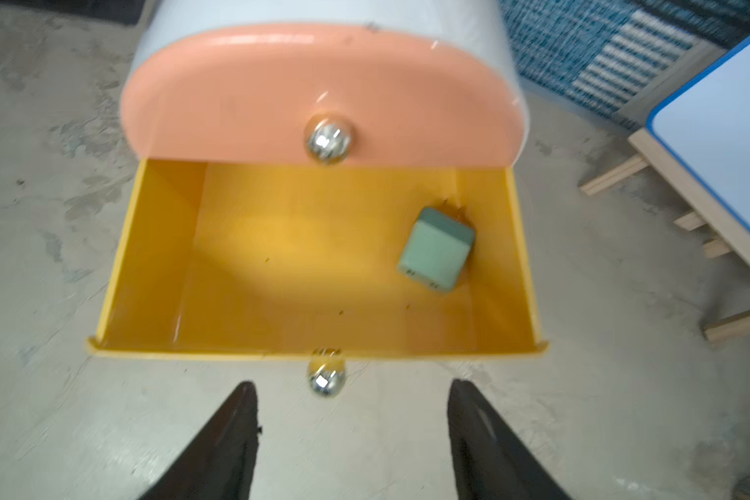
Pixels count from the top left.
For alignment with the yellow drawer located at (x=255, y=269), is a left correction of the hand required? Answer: Yes.
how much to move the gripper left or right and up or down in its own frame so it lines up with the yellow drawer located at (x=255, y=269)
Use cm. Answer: Left 7.6 cm and down 5.5 cm.
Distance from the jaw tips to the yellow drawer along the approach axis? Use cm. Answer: 13.8 cm.
